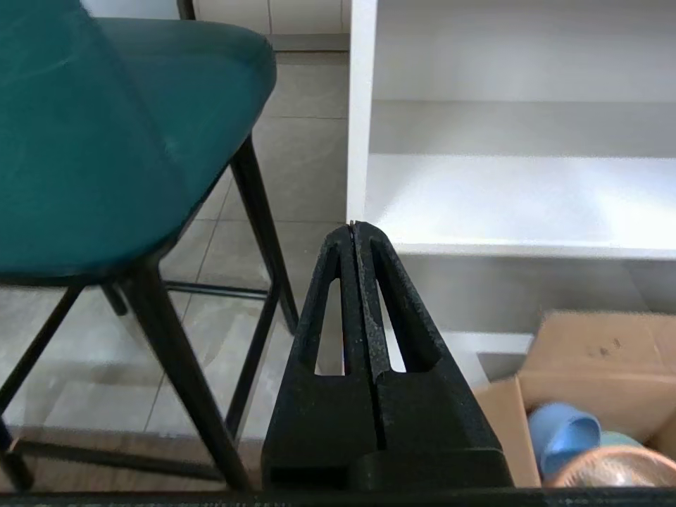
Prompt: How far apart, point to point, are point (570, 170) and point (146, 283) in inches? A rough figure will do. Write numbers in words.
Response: Nineteen inches

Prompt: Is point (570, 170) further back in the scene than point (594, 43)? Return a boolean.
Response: False

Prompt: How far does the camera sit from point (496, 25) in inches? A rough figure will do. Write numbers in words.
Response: Twenty-five inches

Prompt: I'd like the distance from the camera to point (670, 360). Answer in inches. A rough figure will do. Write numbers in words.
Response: Twenty-three inches

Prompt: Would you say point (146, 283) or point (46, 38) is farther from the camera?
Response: Point (146, 283)

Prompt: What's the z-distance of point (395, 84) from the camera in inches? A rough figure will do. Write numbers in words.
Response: Twenty-seven inches

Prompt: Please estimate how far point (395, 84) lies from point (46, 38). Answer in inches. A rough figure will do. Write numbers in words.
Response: Twenty-two inches

